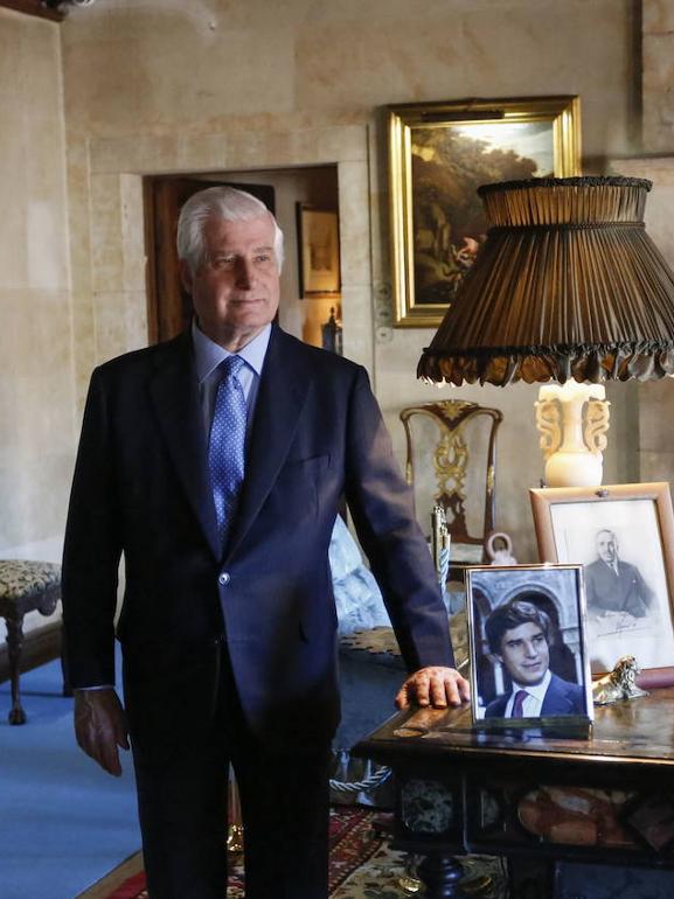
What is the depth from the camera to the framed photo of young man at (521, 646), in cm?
230.3
